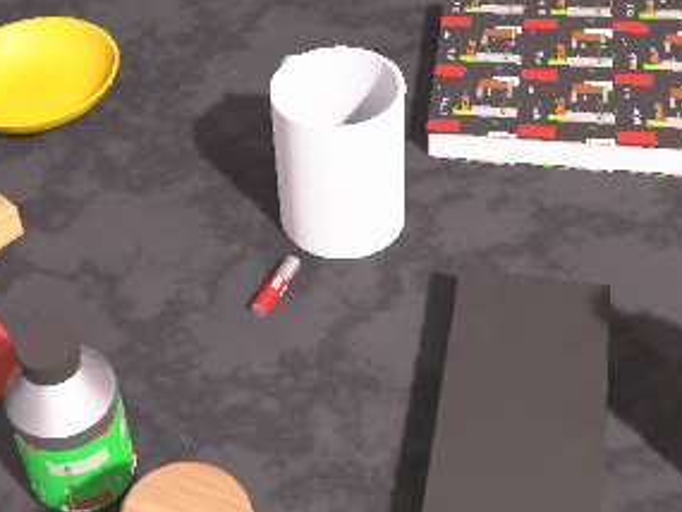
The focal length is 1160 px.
Q1. Estimate depth: the spot at column 441, row 462. (in inches) No need to be exact. Digits only.
A1. 24

Q2. Give me the range from the camera to the spot at column 544, row 436. (in inches) No need to be exact. Digits only.
A2. 24

Q3. does the mug at column 341, row 166 sit closer to the lens than the spot at column 424, row 49 does
Return a boolean.
A3. true

Q4. Does the spot at column 53, row 27 appear deeper in the image than the box at column 520, row 431? Return a boolean.
A4. true

